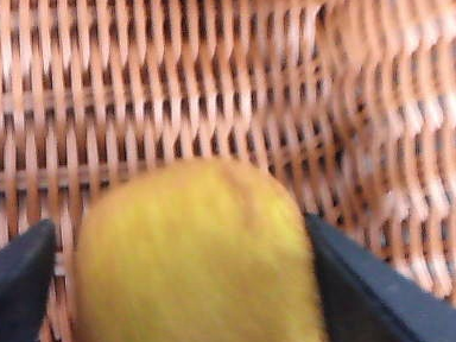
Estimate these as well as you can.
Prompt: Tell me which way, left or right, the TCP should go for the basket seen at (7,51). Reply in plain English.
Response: To center on the basket seen at (7,51), the arm must translate left.

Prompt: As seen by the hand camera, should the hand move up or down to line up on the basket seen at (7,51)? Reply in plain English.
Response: As shown by the wrist cam, the gripper reaches the basket seen at (7,51) in aim by moving up.

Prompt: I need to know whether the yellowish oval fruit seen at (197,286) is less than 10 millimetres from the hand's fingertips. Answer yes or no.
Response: No.

